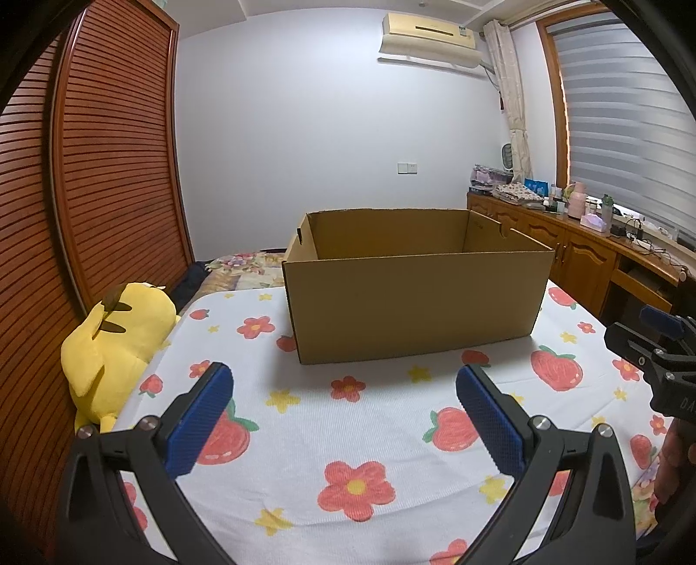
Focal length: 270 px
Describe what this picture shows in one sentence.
An open cardboard box sits on a white cloth patterned with strawberries and flowers in a bedroom, with gripper jaws in the foreground and a yellow plush toy to the left.
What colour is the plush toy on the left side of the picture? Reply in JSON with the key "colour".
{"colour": "yellow"}
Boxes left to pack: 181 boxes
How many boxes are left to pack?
181 boxes
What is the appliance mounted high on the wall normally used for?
It is normally used to cool or heat the air in a room.
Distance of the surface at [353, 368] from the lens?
27.8cm.
